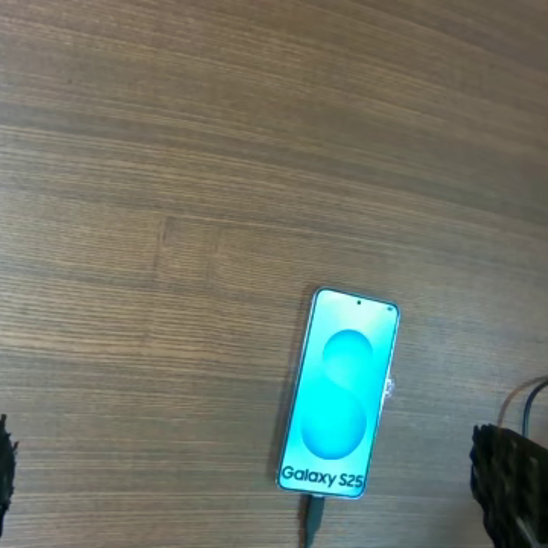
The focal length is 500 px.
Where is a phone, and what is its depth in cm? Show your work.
Location: (353, 320)
Endpoints: (319, 494), (358, 296)
Span in pixels = sqrt((358 - 319)^2 + (494 - 296)^2) = 202 px
True span ≈ 14.5 cm
Depth = focal length * true span / span in pixels = 500 * 14.5 / 202 = 35.9 cm
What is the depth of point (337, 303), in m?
0.36
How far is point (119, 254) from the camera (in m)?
0.33
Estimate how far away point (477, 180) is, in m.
0.41
